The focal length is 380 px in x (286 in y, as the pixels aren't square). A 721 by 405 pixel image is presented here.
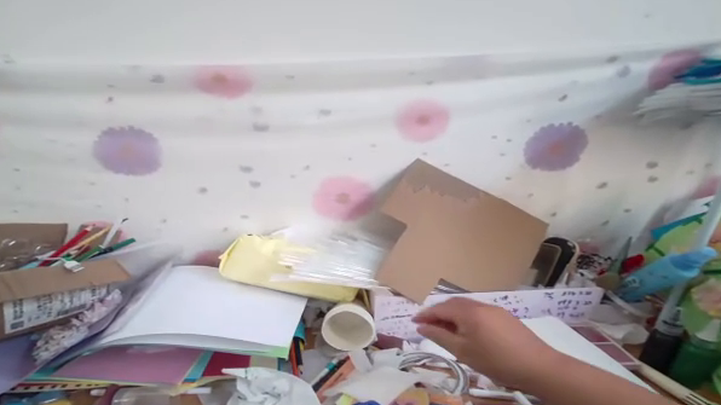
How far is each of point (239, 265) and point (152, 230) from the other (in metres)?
0.194

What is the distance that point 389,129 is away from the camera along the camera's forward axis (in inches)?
22.21

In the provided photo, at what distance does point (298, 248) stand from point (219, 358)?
0.211m

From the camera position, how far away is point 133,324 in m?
0.393

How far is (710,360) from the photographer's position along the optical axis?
42.0 cm

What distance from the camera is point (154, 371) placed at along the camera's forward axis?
16.04 inches

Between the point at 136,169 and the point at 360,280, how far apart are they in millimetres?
386

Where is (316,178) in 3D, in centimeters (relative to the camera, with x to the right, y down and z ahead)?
(-6.8, -4.5, 57.1)

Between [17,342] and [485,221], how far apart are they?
669mm

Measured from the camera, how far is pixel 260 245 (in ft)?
1.626

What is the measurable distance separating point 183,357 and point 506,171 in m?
0.568

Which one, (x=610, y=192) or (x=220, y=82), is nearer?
(x=220, y=82)

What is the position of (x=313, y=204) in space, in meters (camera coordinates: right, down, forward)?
(-0.074, 0.007, 0.580)

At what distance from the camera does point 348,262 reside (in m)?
0.505

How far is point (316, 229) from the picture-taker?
0.591m

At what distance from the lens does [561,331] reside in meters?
0.461

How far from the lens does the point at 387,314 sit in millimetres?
494

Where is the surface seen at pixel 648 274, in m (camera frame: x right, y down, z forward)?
(0.365, 0.125, 0.495)

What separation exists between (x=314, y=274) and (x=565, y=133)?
0.454m
